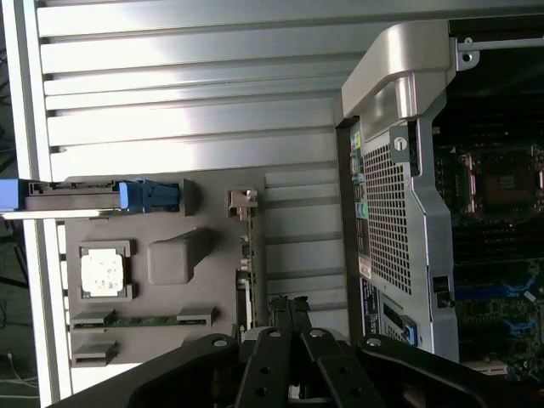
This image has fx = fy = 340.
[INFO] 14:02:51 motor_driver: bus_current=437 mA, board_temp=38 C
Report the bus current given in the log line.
437 mA

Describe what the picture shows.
A gripper's dark fingers reach over a slatted metal table that holds a grey tray of computer parts on the left and an open computer case on the right.

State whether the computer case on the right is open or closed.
Open

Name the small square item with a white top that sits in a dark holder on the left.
A computer processor (CPU)

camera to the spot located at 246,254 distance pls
11.6 inches.

